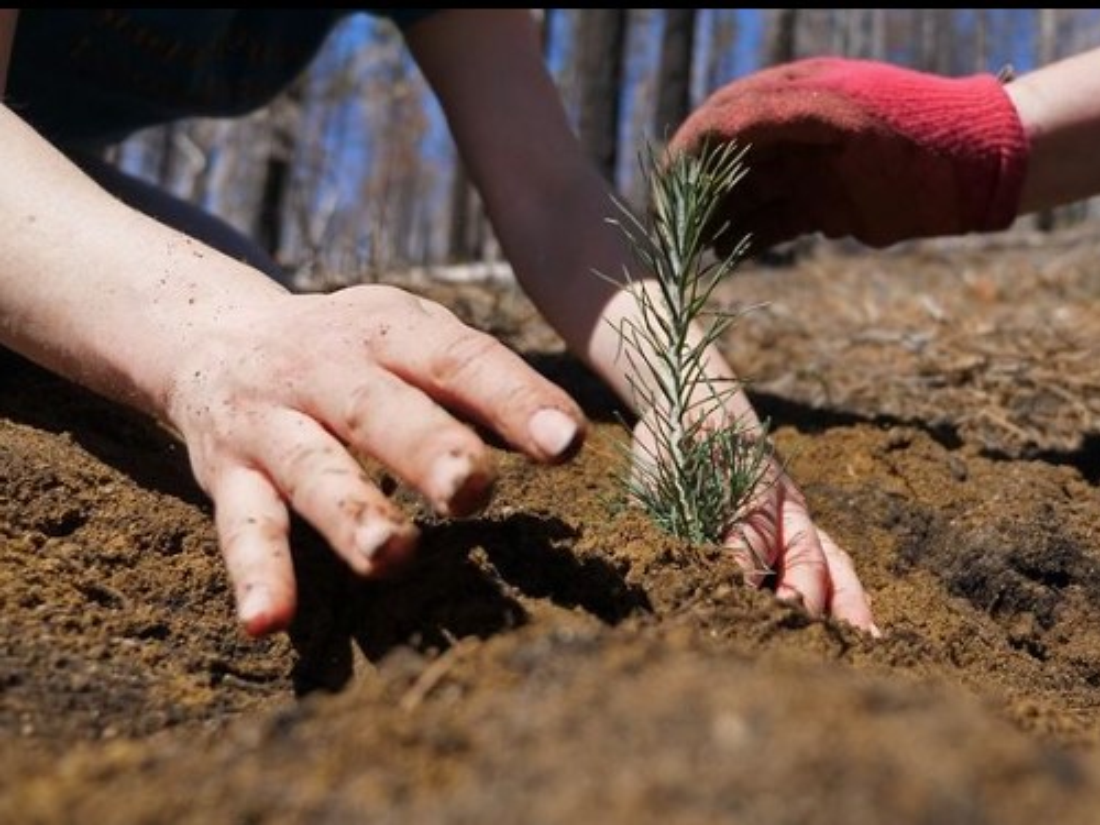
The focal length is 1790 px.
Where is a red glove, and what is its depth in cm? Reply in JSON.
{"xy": [865, 150], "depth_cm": 92.2}
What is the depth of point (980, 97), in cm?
95.5
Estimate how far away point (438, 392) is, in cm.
63.7
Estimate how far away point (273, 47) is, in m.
1.126
